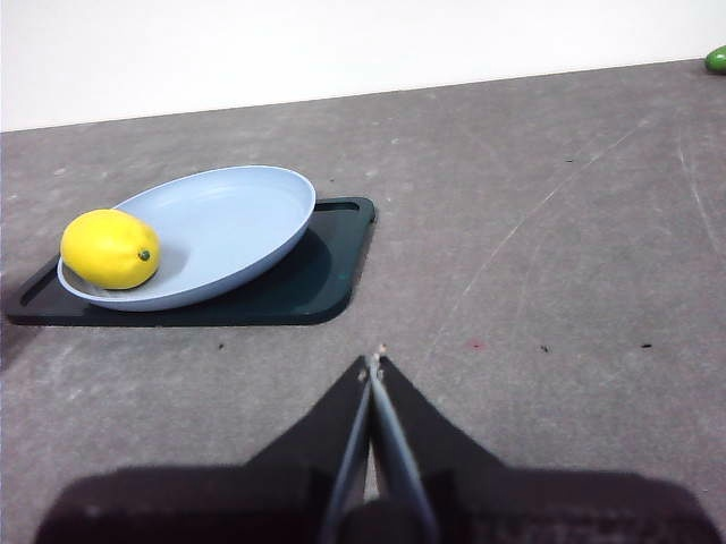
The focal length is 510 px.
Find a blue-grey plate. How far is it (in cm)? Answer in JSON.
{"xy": [228, 221], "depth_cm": 44.6}
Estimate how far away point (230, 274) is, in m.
0.329
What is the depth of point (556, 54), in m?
0.690
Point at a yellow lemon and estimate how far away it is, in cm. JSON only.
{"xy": [109, 248], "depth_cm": 35.2}
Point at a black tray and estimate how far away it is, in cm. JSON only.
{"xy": [323, 278], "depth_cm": 36.6}
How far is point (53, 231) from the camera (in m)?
0.509
